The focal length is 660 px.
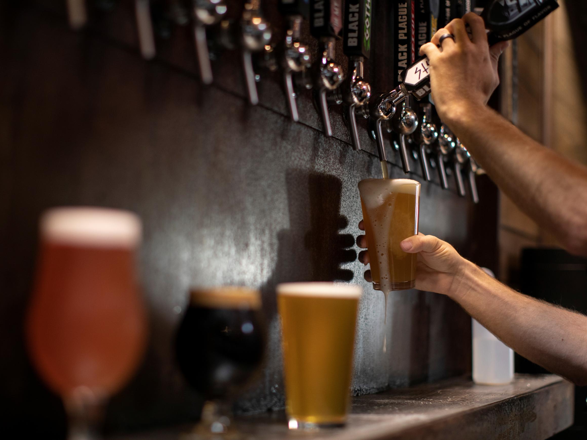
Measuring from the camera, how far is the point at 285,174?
123 centimetres

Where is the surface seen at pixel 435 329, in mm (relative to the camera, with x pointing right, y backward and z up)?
(425, -1987, -329)

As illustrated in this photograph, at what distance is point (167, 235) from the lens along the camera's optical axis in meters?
0.94

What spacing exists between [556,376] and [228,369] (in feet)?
5.43

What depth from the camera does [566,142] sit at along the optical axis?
4.06 metres

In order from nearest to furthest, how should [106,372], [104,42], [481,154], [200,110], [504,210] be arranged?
[106,372] < [104,42] < [200,110] < [481,154] < [504,210]

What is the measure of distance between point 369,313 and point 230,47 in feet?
2.47

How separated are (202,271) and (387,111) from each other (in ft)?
2.28

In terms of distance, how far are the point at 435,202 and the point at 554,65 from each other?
2.33 meters

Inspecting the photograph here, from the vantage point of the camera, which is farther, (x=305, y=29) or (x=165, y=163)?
(x=305, y=29)

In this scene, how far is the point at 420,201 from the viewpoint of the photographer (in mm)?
1829

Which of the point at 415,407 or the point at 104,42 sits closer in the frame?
the point at 104,42

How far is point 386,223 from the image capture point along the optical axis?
131 centimetres

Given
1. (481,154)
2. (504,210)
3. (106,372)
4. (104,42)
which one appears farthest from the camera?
(504,210)

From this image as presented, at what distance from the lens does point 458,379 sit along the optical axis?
2.02m

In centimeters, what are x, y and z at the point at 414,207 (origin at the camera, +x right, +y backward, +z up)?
(24, -133, 3)

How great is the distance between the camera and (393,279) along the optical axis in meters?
1.35

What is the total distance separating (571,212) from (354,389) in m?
0.60

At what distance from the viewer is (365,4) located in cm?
138

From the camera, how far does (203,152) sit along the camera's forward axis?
3.34 feet

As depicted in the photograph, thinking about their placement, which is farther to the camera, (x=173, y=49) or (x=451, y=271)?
(x=451, y=271)

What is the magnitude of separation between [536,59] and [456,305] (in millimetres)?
1921

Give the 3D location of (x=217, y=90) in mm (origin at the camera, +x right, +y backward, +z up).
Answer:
(-121, -1050, 206)
